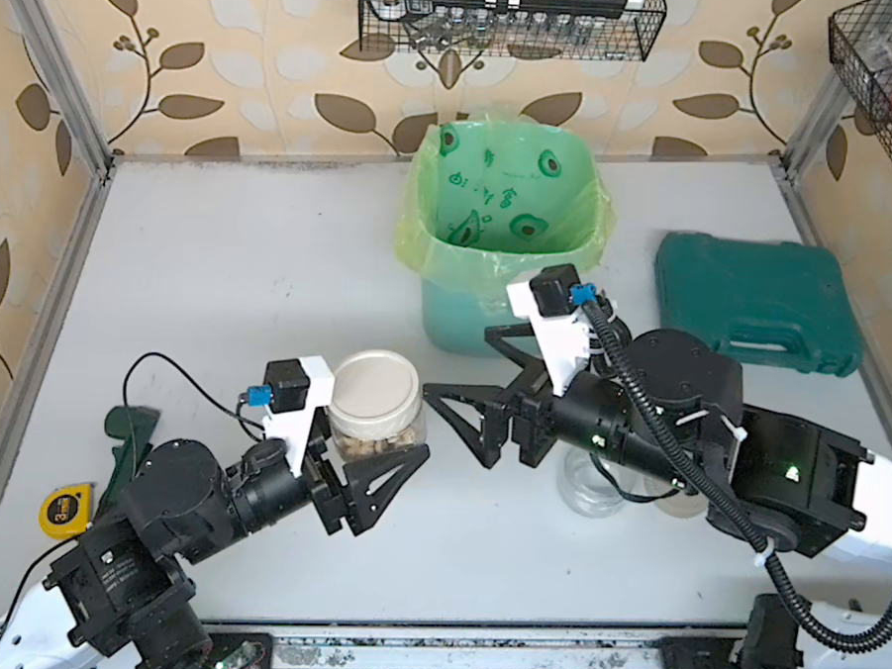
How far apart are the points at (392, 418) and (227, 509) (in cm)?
14.0
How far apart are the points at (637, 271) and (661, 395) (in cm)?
66.1
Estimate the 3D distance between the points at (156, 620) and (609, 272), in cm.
76.5
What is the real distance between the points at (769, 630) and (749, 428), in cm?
29.0
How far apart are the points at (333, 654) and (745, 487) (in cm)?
50.2
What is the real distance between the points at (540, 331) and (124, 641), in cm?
38.1
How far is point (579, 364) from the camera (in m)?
0.587
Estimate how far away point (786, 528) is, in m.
0.458
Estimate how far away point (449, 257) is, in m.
0.791
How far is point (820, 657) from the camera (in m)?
0.613
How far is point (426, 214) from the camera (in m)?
0.810
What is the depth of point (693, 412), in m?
0.445
